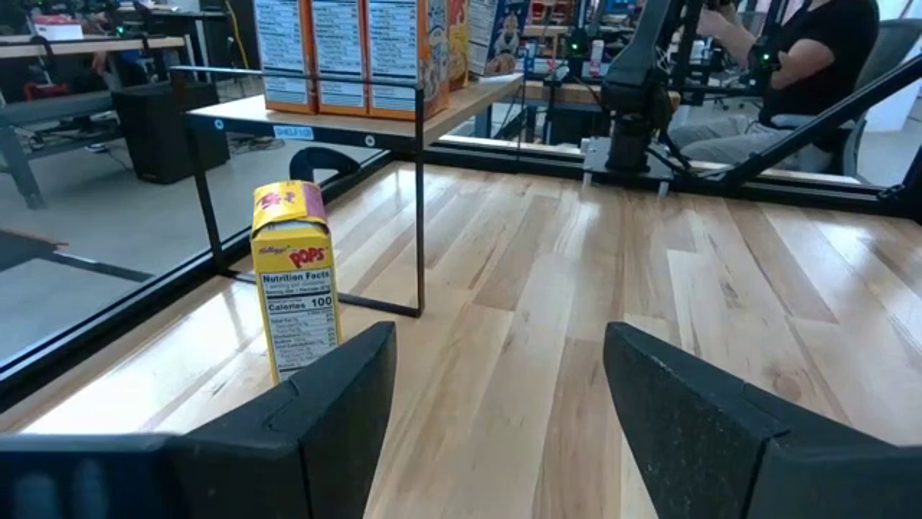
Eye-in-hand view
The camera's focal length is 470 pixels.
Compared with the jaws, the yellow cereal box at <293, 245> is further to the left in the image.
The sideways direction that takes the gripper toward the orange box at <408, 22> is left.
